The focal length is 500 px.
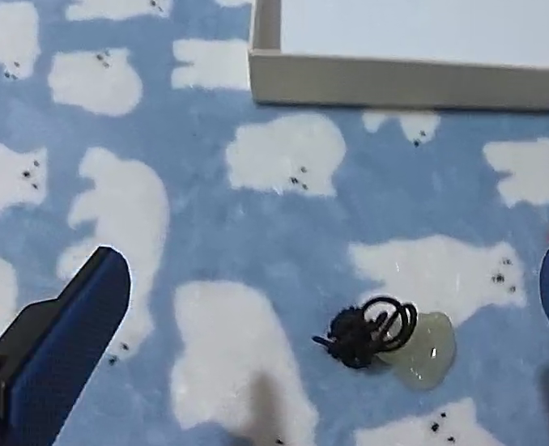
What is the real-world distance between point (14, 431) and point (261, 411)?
0.402 feet

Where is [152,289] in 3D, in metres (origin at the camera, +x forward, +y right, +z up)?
(0.202, -0.050, -0.029)

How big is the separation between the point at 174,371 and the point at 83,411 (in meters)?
0.041

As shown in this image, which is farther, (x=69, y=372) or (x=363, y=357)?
(x=363, y=357)

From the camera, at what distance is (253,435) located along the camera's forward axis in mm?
174

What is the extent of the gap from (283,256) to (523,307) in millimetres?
106

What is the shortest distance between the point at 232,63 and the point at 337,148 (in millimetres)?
80

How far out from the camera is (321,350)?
0.191 m

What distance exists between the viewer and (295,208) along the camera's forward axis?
0.731 feet

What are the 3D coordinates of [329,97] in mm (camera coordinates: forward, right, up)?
(247, 28, 63)

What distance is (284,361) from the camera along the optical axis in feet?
0.619

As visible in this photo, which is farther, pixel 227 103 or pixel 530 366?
pixel 227 103

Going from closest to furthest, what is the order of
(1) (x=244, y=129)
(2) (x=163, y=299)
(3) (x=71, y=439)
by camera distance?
1. (3) (x=71, y=439)
2. (2) (x=163, y=299)
3. (1) (x=244, y=129)

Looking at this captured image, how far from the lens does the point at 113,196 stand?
0.733ft

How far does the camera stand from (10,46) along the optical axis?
0.274 metres

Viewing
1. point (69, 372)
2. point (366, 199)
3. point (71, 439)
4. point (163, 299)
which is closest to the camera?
point (69, 372)

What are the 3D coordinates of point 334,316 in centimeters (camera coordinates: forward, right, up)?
(19.7, 2.3, -3.8)

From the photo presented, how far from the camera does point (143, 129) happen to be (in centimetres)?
24.3

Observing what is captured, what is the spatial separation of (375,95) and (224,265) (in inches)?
4.52

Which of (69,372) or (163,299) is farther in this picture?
(163,299)

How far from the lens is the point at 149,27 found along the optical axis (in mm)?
281

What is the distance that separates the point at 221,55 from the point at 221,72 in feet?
0.048

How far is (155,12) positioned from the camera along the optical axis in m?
0.289
